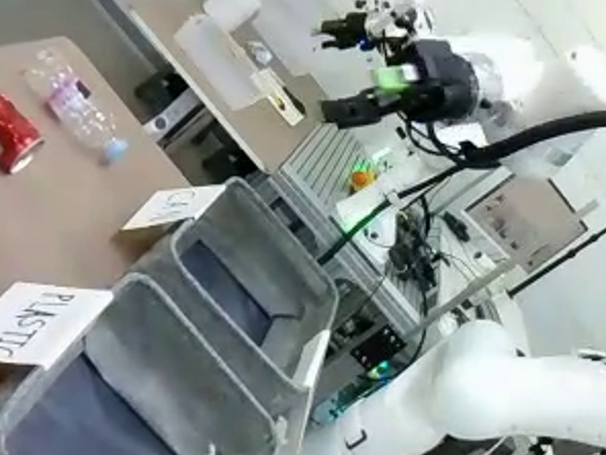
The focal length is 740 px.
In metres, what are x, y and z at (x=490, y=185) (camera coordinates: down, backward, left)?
(-0.178, -2.960, -0.758)

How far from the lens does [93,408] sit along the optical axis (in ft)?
2.157

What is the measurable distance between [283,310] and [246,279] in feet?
0.222

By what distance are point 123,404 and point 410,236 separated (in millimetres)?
1841

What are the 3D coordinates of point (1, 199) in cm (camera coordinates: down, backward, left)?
(-3.4, -73.8, 31.7)

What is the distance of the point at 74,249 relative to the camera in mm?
795

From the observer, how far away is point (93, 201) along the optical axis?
87.5cm

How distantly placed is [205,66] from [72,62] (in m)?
0.990

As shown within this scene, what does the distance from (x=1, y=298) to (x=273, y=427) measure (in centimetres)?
28.9

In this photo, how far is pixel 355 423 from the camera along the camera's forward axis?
98.7 centimetres

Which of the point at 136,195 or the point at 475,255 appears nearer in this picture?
the point at 136,195

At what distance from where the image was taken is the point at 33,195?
2.583ft

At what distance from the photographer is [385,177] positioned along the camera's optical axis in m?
2.335

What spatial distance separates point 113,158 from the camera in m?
0.945

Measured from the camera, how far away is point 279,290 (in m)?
1.042

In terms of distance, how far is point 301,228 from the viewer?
83.25 inches

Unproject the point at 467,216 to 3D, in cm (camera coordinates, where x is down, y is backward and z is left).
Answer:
(-5.2, -301.6, -67.7)

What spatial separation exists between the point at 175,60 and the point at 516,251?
5.659 ft

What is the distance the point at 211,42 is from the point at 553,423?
1505mm
